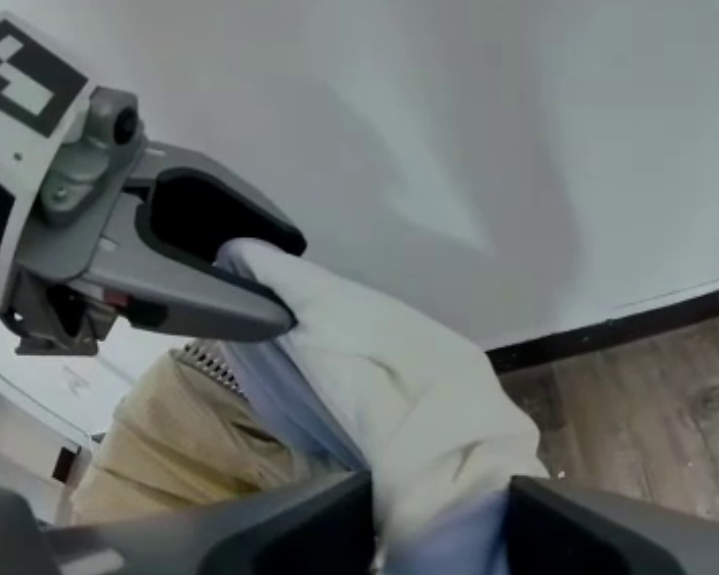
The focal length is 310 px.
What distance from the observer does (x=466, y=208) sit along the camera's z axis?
0.318m

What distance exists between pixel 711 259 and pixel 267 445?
672 millimetres

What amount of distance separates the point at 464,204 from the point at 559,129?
0.411ft

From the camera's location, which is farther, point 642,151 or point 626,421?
point 626,421

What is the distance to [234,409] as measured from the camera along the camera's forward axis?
1.013 feet

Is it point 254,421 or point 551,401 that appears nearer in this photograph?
point 254,421

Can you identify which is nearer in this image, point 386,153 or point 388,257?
point 386,153

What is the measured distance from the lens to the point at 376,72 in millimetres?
245

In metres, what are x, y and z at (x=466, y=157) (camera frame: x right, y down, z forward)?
(0.100, -0.132, 0.282)

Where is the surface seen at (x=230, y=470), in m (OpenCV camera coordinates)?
(-0.151, 0.194, 0.305)

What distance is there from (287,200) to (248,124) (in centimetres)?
8.7

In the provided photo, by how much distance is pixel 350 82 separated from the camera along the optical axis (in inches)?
10.03

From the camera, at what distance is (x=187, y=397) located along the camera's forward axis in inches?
11.20

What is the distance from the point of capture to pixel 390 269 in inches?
15.27

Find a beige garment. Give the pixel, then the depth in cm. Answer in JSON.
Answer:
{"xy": [173, 445], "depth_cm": 27.5}

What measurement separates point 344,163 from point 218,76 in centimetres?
14.8

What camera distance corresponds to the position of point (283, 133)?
29.3 cm

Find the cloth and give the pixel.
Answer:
(395, 385)

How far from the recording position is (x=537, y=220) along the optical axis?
310 mm
